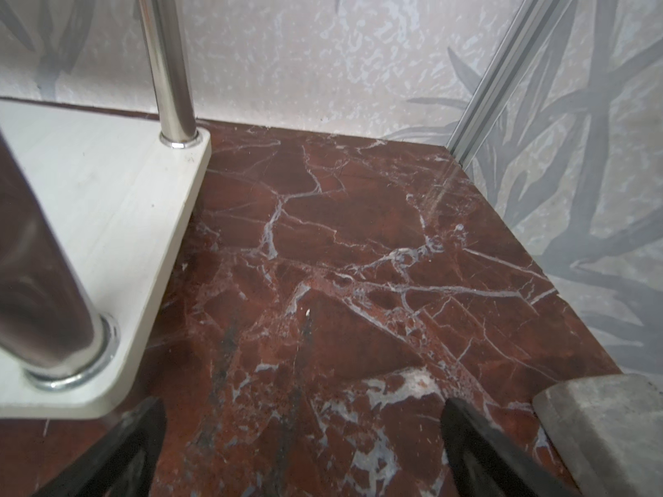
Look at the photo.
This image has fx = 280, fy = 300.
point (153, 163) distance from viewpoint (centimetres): 17.9
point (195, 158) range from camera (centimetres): 19.3
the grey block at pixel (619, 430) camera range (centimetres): 17.2
